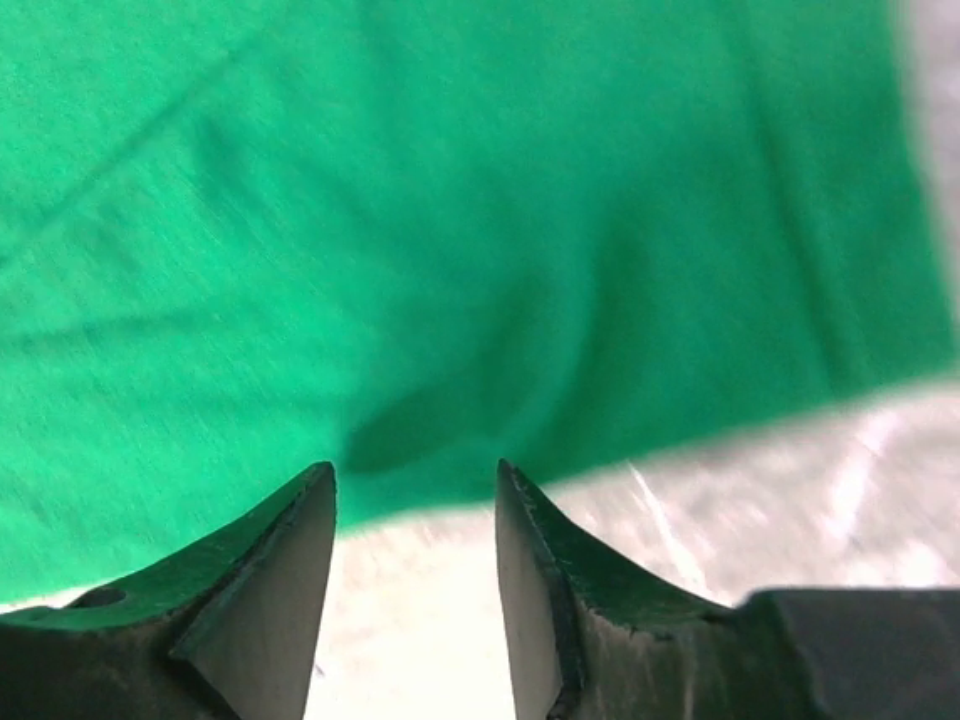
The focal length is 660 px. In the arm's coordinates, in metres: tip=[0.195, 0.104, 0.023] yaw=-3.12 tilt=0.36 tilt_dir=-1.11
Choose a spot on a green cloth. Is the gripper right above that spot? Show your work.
Green cloth: at (215, 244)
Spot straight below the gripper: (424, 446)
Offset right in the image ≈ -0.044 m
Offset up in the image ≈ 0.049 m
Image right, in the arm's axes = (cos(yaw), sin(yaw)) = (cos(-3.12), sin(-3.12)) = (-1.000, -0.022)
Image up, in the arm's axes = (-sin(yaw), cos(yaw)) = (0.022, -1.000)
Move = offset right × image right + offset up × image up = -0.044 × (-1.000, -0.022) + 0.049 × (0.022, -1.000) = (0.045, -0.048) m
New position = tip + move = (0.195, 0.104) + (0.045, -0.048) = (0.240, 0.056) m
Length of the move = √(0.045² + (-0.048)²) = 0.066 m
Lined up (within 0.02 m)? 0.066 ≥ 0.02, so no
